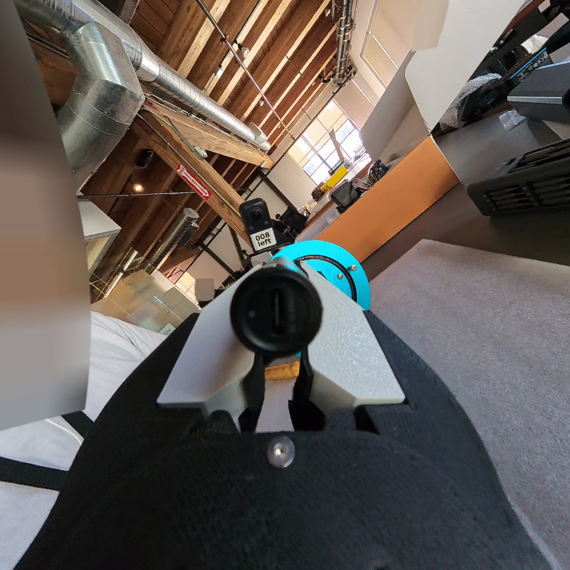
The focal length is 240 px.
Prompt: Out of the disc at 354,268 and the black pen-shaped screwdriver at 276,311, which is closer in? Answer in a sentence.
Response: Depth-wise, of the disc at 354,268 and the black pen-shaped screwdriver at 276,311, the nearer is the black pen-shaped screwdriver.

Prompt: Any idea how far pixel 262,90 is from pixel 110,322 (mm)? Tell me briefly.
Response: From pixel 262,90 to pixel 110,322 it is 5681 mm.

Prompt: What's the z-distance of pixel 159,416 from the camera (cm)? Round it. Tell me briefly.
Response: Pixel 159,416 has a depth from the camera of 6 cm.

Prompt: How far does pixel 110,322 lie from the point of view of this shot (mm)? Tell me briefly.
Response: The range from the camera to pixel 110,322 is 395 mm.

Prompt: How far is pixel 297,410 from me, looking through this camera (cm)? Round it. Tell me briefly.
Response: The distance between the lens and pixel 297,410 is 22 cm.

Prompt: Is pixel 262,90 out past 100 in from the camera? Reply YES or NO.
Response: YES.

